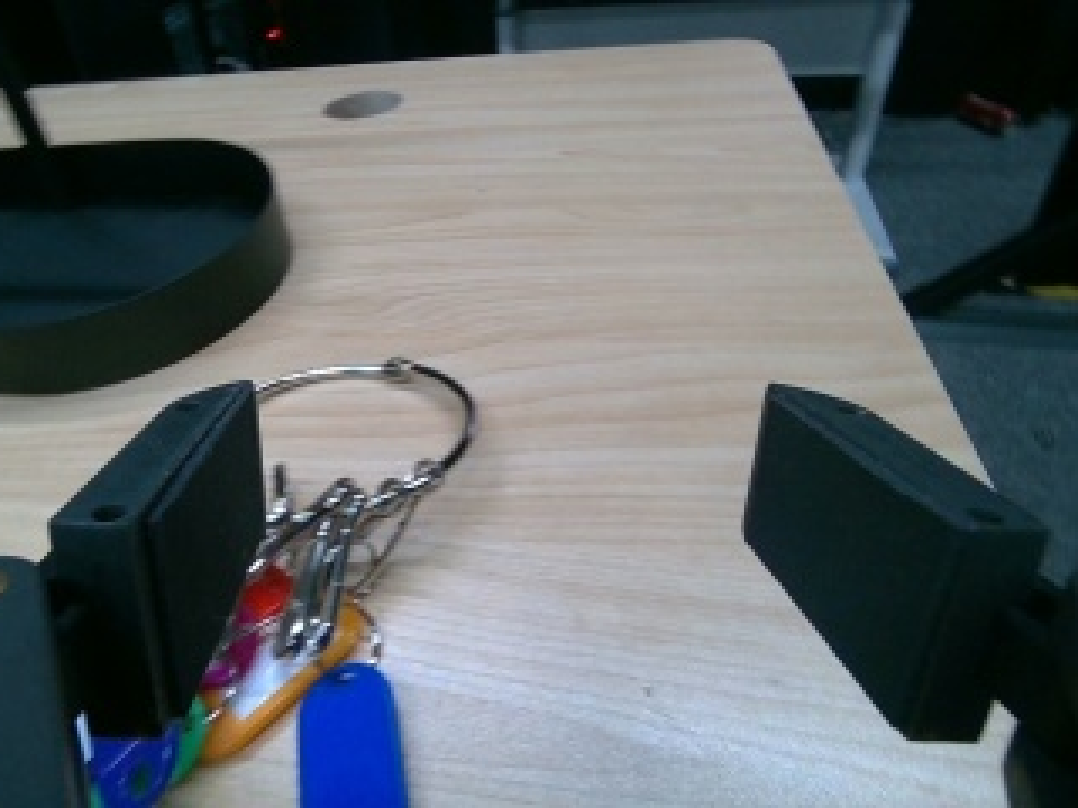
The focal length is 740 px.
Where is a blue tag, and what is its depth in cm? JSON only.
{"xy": [352, 755], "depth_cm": 14.6}
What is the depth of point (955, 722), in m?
0.07
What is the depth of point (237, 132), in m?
0.44
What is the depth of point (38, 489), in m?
0.23
